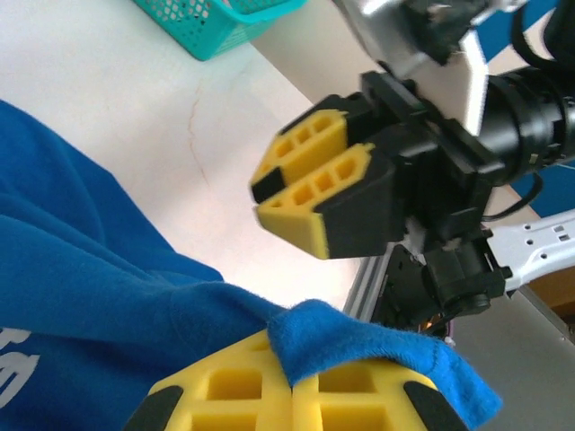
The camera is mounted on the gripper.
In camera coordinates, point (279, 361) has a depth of 69 millimeters.
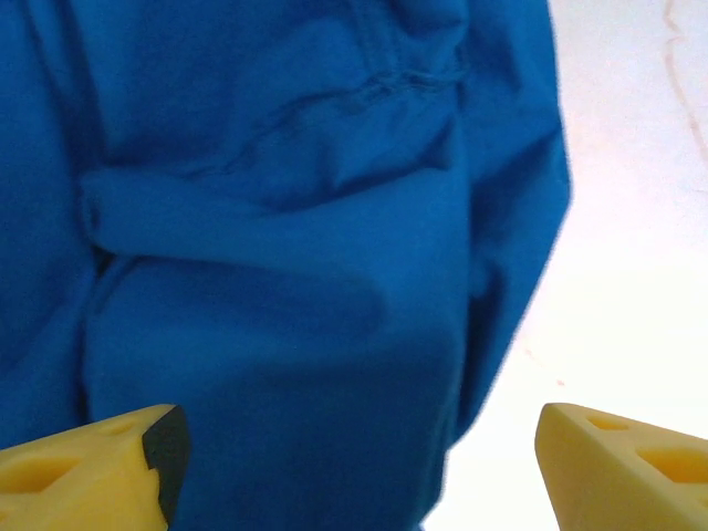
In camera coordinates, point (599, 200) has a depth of 189 millimeters.
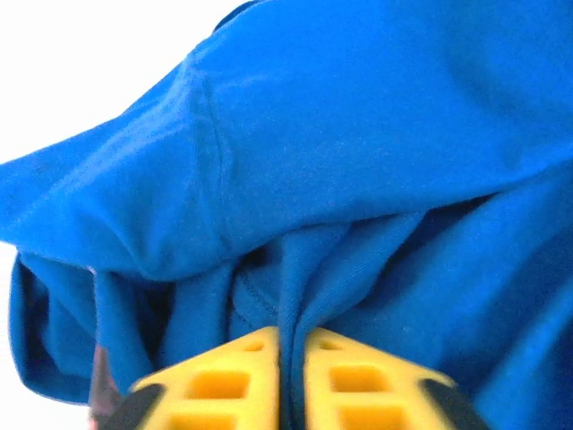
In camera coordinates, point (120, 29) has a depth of 257 millimeters.
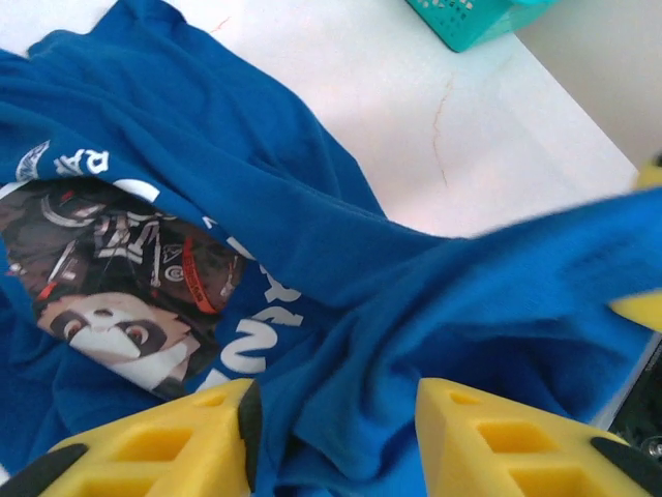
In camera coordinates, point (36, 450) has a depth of 209 millimeters.
